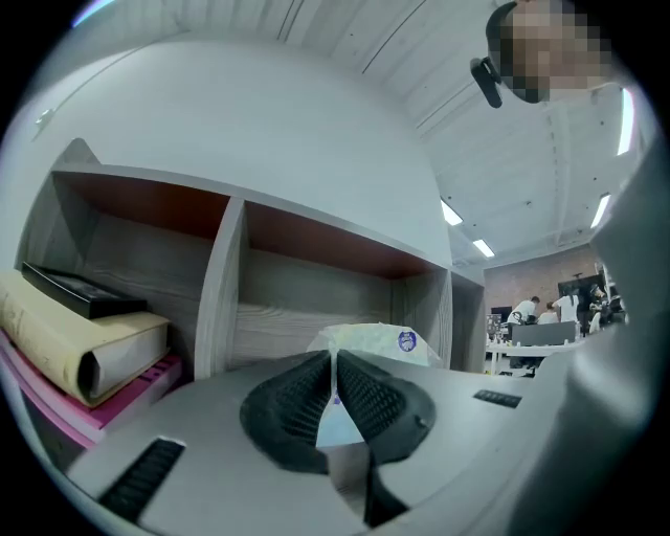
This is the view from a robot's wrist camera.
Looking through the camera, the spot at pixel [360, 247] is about 190 millimeters away.
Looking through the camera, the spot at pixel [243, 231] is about 144 millimeters away.
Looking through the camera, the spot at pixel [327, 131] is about 358 millimeters away.
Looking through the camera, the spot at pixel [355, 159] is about 383 millimeters away.
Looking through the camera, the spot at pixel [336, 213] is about 315 millimeters away.
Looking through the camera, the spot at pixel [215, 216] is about 134 millimeters away.
